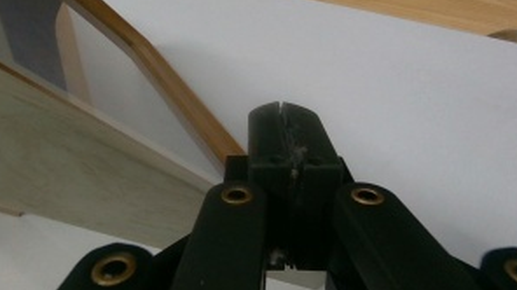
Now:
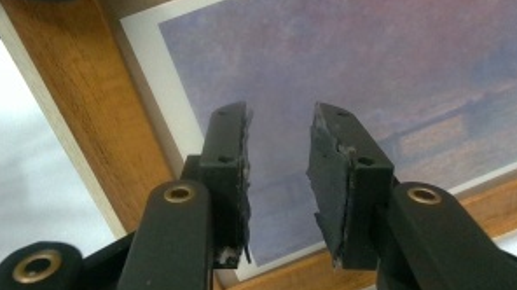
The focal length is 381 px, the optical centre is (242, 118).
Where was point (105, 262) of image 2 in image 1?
on the gripper
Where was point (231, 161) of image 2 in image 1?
on the gripper
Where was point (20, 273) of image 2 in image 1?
on the gripper
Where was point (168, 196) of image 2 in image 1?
on the gripper
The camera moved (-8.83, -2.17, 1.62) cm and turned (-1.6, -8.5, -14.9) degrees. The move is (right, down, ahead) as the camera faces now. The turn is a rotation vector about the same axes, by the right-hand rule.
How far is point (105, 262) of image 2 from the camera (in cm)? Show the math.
Match in image 1: it moves with the camera, so can't triangulate
Depth ≈ 6.4 cm
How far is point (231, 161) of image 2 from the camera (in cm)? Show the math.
Match in image 1: it moves with the camera, so can't triangulate
Depth ≈ 7.7 cm
